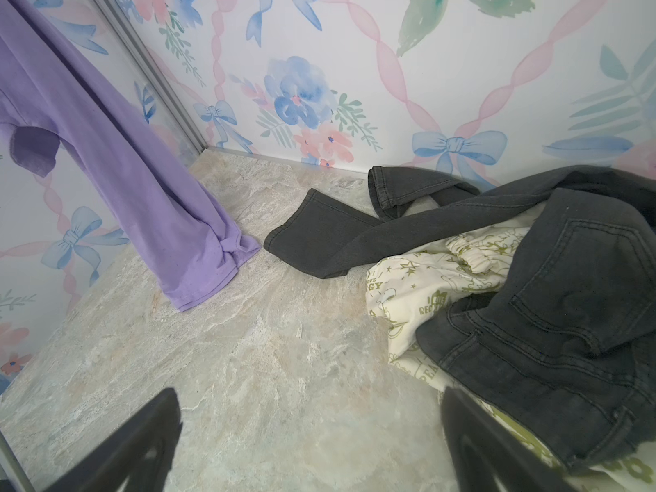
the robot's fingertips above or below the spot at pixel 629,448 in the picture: above
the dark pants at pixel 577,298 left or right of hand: right
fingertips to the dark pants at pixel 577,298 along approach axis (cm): 17.2
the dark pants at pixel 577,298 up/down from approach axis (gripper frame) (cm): down 9.0
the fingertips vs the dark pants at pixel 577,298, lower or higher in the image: lower
